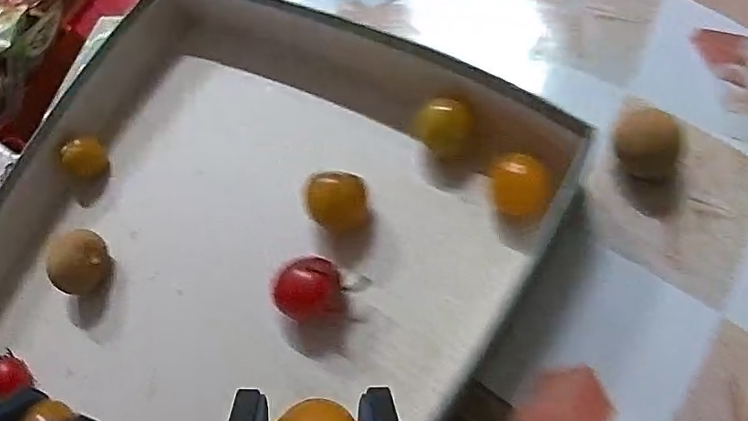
how far away is the shallow white rectangular tray @ [219, 98] from the red tomato @ [310, 288]
[m] -> It comes to 0.112 m.
How wide is the red tomato @ [310, 288], so I know how far to open the claw in m? -> About 0.023 m across.
Guess how far the shallow white rectangular tray @ [219, 98] is from the lens. [m] -> It's roughly 0.245 m from the lens.
